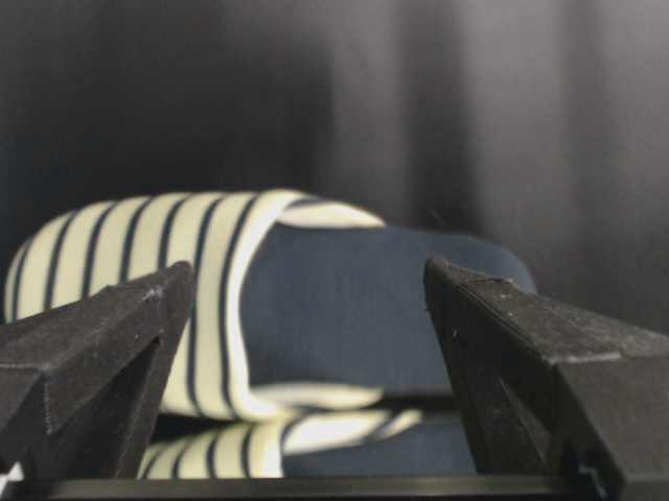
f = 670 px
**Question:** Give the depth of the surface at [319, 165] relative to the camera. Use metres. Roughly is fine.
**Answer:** 0.33 m

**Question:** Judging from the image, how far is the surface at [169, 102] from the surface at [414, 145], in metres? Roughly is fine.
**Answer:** 0.13 m

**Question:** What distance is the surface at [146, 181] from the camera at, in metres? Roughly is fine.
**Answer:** 0.34 m

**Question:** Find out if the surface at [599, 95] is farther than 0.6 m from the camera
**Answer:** no

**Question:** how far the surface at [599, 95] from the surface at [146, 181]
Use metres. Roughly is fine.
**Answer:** 0.23 m

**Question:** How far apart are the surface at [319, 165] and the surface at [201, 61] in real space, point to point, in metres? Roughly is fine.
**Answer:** 0.08 m

